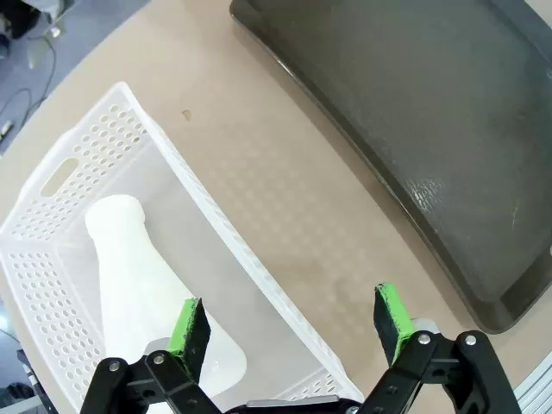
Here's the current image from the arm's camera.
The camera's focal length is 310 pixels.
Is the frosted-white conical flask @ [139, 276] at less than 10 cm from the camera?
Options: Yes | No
No
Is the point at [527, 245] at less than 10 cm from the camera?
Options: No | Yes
No
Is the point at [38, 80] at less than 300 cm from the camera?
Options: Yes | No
Yes
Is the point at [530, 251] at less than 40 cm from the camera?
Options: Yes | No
Yes
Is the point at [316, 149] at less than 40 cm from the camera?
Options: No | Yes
Yes
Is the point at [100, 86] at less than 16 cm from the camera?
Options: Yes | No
No
